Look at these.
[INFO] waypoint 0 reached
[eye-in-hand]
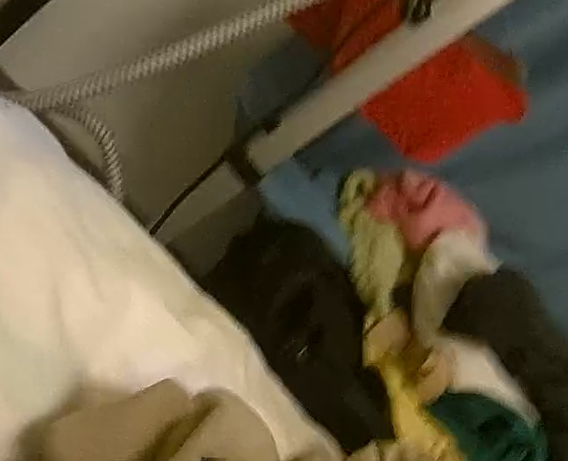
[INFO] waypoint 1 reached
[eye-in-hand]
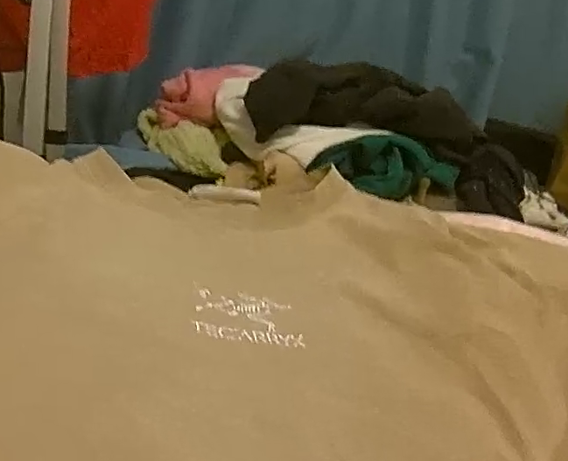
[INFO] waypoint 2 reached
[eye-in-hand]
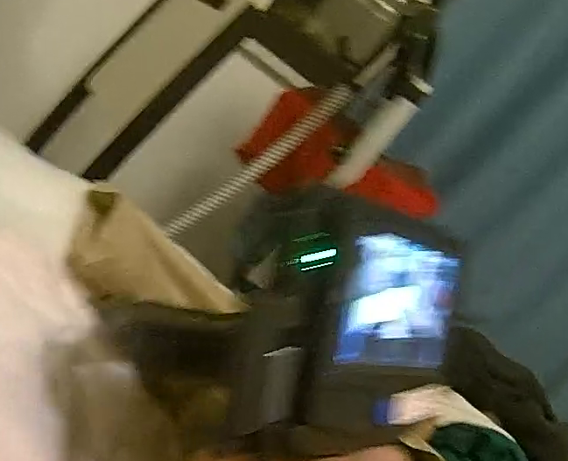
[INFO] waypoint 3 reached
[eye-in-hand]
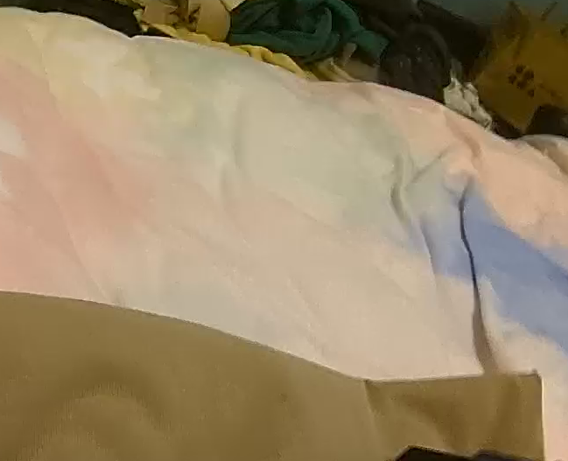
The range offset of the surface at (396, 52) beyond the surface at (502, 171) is 649 mm.
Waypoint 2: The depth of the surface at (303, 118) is 1182 mm.
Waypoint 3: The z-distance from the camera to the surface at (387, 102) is 570 mm.
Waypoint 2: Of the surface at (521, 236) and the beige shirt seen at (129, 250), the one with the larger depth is the surface at (521, 236).
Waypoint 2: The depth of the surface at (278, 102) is 1267 mm.
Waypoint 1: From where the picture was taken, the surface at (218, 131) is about 1272 mm away.
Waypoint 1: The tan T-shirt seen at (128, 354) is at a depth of 275 mm.
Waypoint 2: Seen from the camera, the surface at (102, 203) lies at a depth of 465 mm.
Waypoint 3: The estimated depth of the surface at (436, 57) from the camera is 1252 mm.
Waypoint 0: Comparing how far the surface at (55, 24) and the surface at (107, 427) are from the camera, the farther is the surface at (55, 24).
